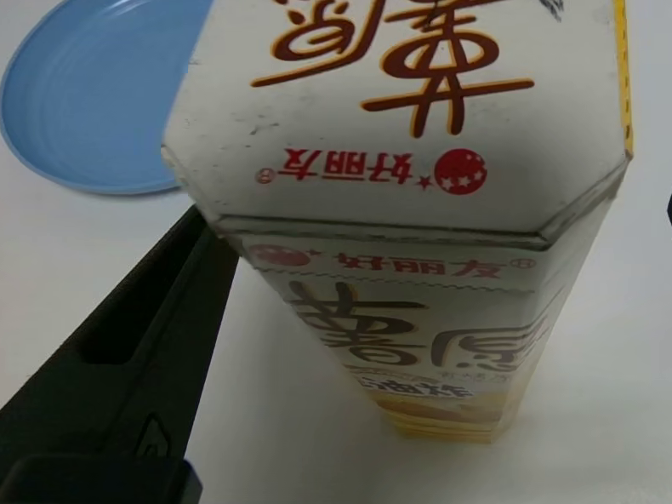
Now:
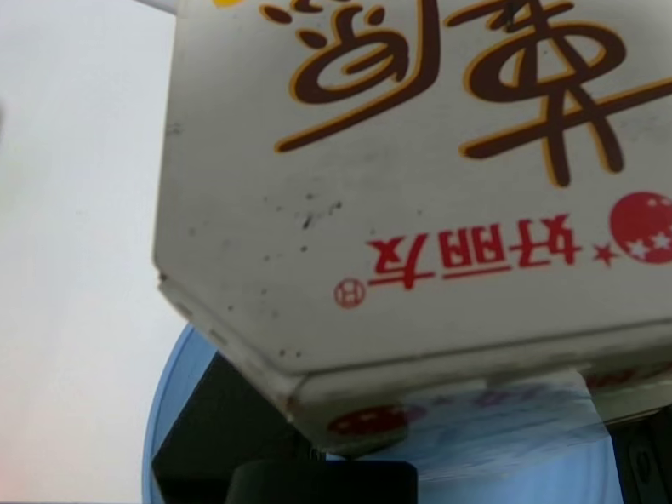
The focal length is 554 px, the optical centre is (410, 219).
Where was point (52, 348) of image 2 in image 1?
out of view
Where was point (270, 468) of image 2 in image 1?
on the gripper
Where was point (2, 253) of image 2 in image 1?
out of view
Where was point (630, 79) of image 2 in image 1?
moved
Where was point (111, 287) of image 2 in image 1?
out of view
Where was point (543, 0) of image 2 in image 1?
moved
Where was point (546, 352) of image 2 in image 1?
on the gripper
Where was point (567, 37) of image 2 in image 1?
moved
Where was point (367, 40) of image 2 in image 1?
moved
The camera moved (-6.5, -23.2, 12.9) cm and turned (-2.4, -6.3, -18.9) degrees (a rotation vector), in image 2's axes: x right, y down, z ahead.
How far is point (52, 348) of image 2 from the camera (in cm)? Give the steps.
Same point in image 1: out of view, so can't triangulate
Estimated depth ~ 26.5 cm
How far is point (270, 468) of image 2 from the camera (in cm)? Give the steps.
Same point in image 1: it moves with the camera, so can't triangulate
Estimated depth ~ 6.9 cm
